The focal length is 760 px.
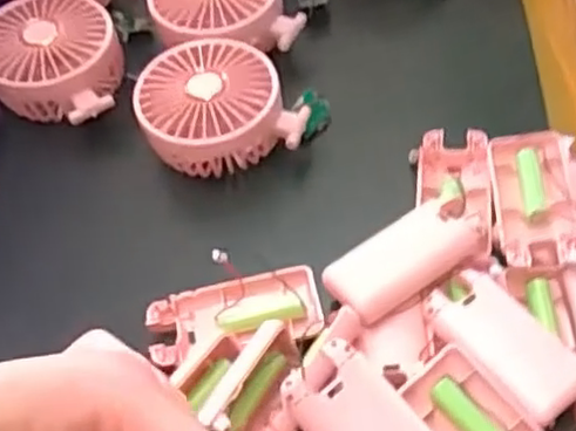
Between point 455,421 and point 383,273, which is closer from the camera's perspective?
point 455,421

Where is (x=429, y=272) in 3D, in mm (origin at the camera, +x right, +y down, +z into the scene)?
(79, 31, 412)

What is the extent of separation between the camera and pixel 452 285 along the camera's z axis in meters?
0.41

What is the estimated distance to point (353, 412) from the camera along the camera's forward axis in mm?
347

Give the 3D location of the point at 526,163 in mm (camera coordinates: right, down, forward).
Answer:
(144, -32, 452)

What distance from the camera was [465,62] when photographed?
651 millimetres

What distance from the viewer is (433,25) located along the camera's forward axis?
0.63m

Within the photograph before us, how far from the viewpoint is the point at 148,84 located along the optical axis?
0.50 m

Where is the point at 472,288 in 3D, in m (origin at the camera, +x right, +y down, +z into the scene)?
(0.101, 0.040, 0.404)

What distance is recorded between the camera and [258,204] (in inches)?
29.66

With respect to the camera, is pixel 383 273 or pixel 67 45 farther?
pixel 67 45

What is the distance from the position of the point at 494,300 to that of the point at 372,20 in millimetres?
320

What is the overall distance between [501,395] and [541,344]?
0.113 ft

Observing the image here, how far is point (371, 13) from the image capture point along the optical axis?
63.6cm

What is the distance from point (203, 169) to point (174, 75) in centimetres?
5.9

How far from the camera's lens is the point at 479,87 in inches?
26.01

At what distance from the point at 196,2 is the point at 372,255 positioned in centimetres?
23.1

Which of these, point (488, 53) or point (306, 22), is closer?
point (306, 22)

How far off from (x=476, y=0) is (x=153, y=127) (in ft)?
0.95

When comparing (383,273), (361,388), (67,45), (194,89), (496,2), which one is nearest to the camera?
(361,388)

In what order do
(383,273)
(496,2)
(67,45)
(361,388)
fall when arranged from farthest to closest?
(496,2) > (67,45) > (383,273) > (361,388)

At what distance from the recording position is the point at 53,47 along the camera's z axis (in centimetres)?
54.5

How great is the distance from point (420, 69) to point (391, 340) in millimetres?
329
